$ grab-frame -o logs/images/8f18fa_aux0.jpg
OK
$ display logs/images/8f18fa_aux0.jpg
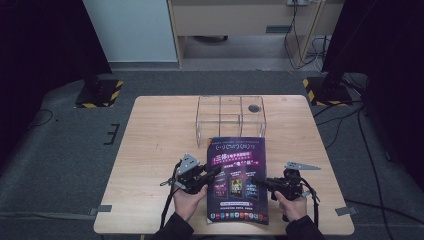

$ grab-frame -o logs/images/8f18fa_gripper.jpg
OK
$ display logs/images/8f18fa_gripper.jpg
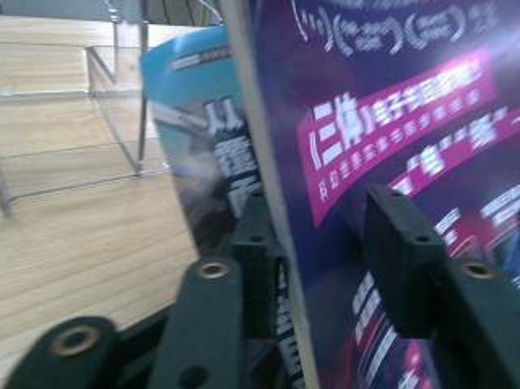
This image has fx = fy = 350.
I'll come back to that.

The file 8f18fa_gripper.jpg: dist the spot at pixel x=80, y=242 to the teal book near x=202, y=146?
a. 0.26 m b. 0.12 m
b

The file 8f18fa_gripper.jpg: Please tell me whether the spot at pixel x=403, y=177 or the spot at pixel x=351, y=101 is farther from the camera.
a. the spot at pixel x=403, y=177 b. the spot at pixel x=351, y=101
a

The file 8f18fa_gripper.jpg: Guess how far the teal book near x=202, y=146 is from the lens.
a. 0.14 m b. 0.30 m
a

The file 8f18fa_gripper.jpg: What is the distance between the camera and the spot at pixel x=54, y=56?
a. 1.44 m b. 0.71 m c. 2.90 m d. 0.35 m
d

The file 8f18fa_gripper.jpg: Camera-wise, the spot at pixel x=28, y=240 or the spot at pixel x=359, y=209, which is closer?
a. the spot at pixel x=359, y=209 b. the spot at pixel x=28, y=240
a

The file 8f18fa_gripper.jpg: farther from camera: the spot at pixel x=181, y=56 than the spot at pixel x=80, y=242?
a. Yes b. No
b

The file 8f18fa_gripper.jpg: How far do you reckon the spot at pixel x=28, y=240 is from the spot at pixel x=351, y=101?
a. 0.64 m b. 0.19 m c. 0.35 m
b

